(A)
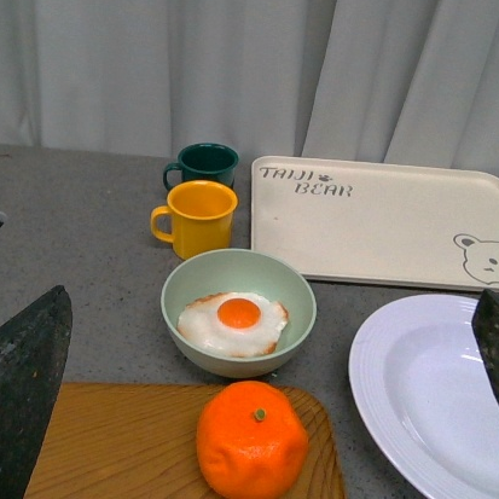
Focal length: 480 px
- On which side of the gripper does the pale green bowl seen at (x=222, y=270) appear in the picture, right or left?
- left
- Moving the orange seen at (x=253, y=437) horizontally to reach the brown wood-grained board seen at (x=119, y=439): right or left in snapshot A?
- left
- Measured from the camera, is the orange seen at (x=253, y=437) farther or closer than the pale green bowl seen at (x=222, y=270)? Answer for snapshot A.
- closer
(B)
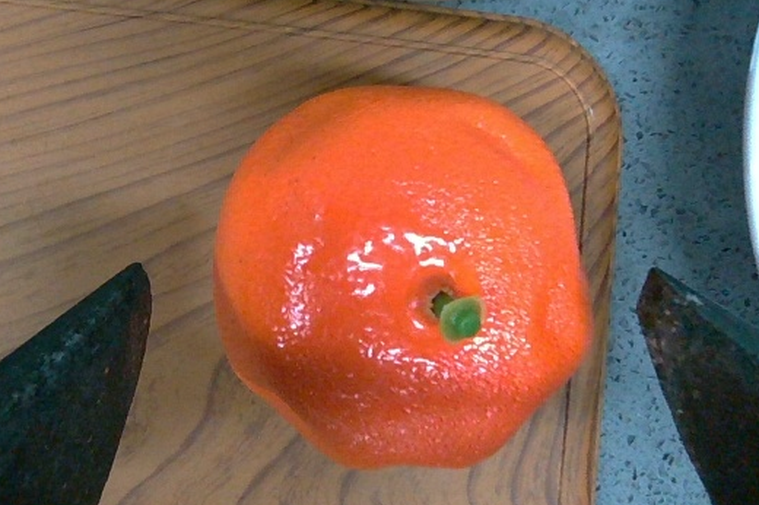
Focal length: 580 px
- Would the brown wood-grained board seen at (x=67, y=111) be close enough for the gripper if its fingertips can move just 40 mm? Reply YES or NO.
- NO
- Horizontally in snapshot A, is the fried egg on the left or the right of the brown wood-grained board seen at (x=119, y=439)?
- right
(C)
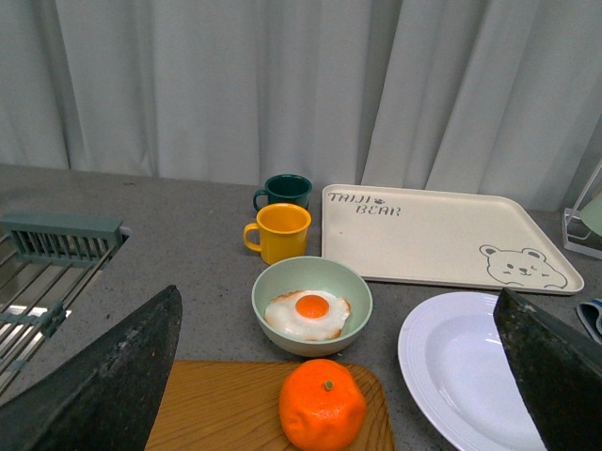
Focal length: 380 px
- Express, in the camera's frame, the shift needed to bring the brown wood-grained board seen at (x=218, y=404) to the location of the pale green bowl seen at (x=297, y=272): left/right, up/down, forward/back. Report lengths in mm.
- right: 74 mm, up: 111 mm, forward: 121 mm
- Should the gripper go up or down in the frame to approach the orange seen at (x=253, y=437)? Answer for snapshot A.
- down
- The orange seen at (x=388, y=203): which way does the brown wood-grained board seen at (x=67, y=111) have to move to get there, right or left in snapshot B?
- right
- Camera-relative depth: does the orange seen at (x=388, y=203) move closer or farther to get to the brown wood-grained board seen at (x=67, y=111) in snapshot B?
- farther
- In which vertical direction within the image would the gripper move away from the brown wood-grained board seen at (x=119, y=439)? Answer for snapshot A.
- up
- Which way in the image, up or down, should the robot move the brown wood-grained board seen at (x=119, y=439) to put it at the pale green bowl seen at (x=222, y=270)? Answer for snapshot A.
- up
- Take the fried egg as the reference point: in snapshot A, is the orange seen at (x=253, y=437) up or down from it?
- down
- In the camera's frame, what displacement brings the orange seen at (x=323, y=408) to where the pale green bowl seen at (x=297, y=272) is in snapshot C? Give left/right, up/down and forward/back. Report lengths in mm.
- left: 21 mm, up: 88 mm, forward: 176 mm
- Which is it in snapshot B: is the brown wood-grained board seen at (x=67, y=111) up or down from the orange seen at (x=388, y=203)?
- up
